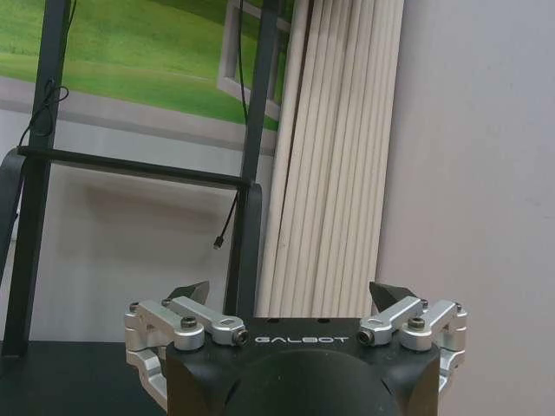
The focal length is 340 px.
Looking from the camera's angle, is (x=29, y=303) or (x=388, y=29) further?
(x=388, y=29)

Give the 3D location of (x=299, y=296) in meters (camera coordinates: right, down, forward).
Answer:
(0.081, 0.260, 1.020)

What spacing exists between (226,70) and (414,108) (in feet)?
1.953

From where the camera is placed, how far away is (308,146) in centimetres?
101.0

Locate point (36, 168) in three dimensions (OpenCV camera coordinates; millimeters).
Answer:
(-562, -100, 803)

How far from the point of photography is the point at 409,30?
1098 millimetres

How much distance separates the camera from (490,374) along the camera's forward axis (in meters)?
0.731

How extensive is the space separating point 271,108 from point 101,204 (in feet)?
1.970

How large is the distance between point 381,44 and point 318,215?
577 millimetres

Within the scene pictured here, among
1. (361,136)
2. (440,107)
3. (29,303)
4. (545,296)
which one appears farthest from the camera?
(361,136)

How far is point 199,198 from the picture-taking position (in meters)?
1.062

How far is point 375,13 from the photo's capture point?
105.4 centimetres

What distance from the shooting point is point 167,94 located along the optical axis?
101.0cm

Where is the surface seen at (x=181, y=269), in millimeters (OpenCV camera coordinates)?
(-284, 183, 1058)

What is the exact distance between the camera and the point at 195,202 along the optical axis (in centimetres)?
106.0

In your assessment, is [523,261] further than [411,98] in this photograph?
No

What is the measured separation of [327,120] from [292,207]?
28.7 centimetres

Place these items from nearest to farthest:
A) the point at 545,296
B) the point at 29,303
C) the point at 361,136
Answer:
1. the point at 545,296
2. the point at 29,303
3. the point at 361,136

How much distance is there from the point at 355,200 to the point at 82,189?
31.63 inches

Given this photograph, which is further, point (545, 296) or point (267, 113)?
point (267, 113)

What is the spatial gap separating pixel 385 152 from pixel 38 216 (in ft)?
3.263

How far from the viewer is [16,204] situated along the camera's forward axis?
69.0 centimetres

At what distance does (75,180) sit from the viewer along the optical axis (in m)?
0.947
